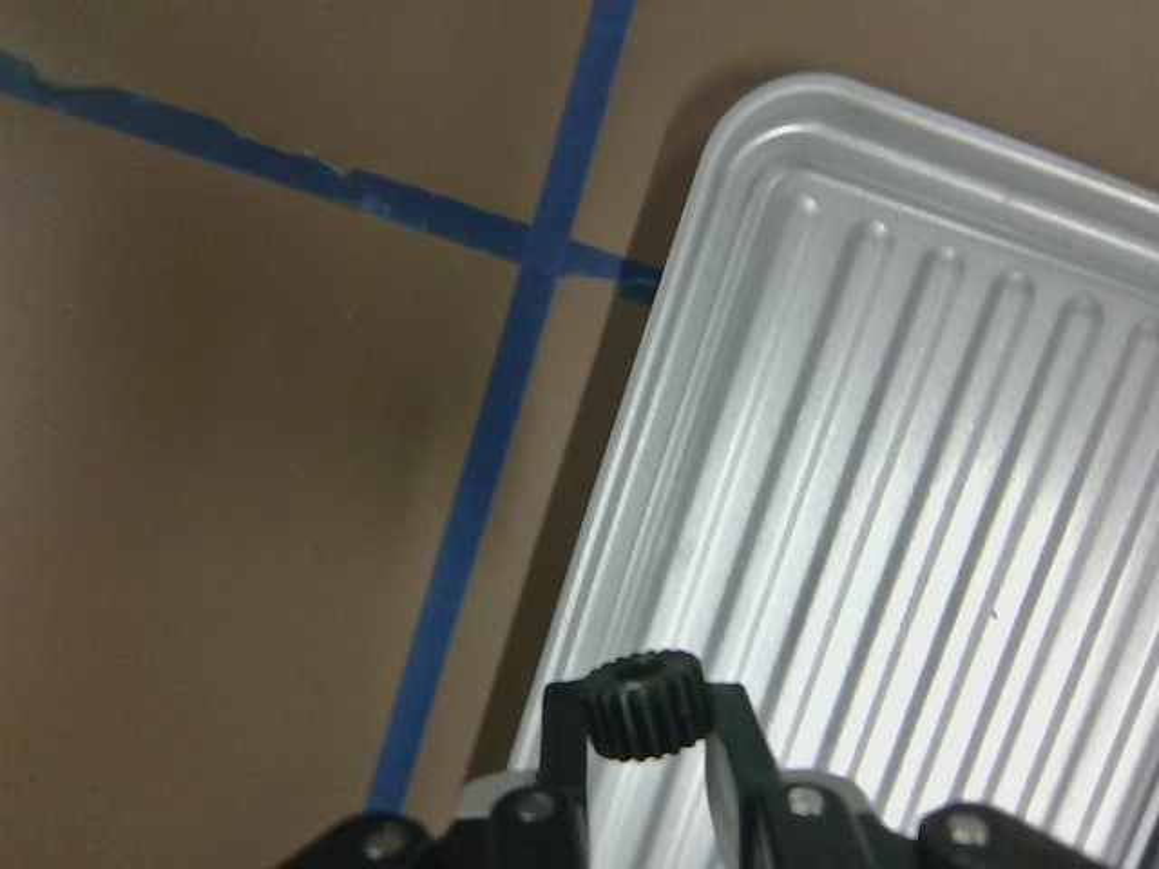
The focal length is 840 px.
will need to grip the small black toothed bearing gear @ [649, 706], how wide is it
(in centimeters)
Roughly 2.1 cm.
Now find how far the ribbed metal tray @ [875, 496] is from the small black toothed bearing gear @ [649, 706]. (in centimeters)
Roughly 11.3 cm.
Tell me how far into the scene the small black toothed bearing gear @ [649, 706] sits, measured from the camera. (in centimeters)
Roughly 14.0 cm.
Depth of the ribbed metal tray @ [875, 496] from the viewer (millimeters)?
Roughly 226 mm.
